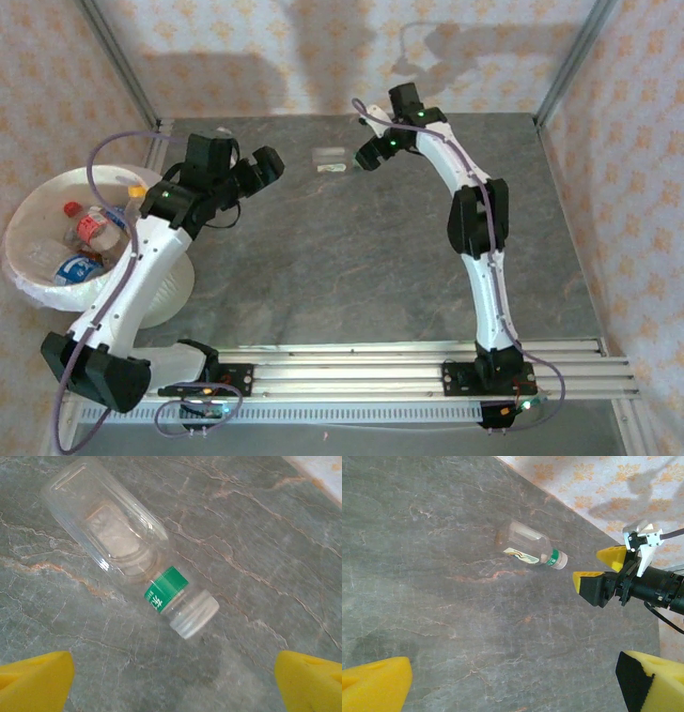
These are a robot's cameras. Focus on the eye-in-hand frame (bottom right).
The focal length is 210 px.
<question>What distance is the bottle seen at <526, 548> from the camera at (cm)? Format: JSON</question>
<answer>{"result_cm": 41.7}</answer>
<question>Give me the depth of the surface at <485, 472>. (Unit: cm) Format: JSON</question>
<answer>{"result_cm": 46.0}</answer>
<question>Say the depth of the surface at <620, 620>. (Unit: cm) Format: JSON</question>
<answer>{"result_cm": 61.5}</answer>
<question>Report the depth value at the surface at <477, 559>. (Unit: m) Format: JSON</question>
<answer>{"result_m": 0.406}</answer>
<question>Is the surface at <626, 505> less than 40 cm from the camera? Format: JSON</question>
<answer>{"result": false}</answer>
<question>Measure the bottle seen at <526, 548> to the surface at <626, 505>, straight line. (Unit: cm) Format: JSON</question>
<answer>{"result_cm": 34.1}</answer>
